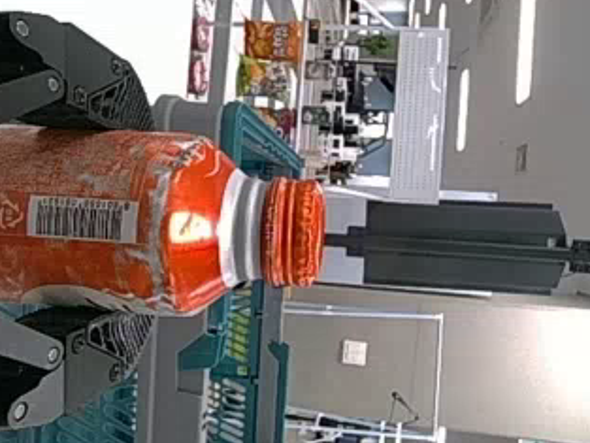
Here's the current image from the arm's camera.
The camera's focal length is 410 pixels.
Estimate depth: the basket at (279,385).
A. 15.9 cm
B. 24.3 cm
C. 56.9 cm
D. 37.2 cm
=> C
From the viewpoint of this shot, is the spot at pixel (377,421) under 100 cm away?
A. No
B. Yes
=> A
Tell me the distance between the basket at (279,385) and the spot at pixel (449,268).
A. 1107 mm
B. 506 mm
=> A
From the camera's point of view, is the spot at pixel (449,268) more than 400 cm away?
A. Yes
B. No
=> B
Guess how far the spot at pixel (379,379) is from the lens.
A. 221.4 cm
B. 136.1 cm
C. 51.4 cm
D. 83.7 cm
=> A
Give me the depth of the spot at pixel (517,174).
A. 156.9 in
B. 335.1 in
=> A
